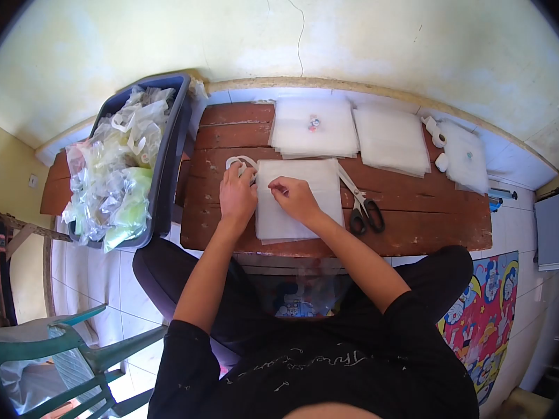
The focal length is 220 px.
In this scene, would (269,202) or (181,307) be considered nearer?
(181,307)

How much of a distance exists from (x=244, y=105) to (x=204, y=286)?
1.692ft

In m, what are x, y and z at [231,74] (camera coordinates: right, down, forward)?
(-0.143, -0.402, 0.535)

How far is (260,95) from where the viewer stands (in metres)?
0.571

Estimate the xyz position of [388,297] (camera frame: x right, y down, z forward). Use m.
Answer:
(0.195, 0.156, 0.326)

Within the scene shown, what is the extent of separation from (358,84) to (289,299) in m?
0.757

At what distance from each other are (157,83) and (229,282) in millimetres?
663

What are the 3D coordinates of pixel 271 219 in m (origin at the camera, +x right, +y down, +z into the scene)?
(-0.018, 0.025, 0.503)

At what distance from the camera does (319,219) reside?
41.3cm

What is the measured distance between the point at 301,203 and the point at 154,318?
0.819 m

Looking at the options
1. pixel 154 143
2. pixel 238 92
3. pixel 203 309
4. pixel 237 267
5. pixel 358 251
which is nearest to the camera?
pixel 203 309

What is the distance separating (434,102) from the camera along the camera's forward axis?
498 millimetres

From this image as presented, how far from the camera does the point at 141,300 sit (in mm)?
752

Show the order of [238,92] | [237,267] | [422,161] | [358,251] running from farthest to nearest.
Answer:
1. [237,267]
2. [238,92]
3. [422,161]
4. [358,251]

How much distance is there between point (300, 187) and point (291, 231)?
0.379 ft

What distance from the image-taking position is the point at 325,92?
55.5 cm

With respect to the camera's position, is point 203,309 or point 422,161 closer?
point 203,309

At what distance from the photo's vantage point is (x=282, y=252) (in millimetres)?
491

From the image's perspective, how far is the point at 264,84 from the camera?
0.541 metres

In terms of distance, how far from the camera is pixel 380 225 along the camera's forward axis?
1.562 ft

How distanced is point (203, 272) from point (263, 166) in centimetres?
30.4

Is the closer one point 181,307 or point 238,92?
point 181,307

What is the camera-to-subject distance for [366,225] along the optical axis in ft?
1.582
